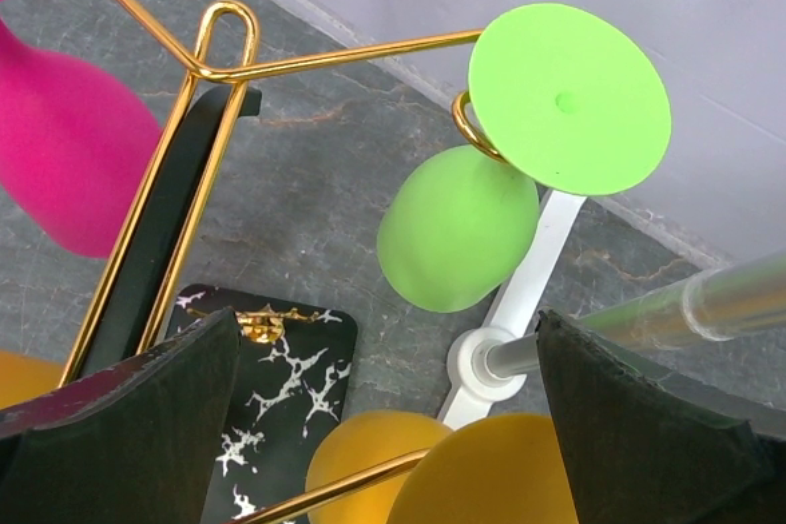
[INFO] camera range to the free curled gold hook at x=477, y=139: 17.3 cm
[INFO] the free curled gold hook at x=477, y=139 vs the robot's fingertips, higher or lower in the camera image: higher
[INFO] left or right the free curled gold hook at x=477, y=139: right
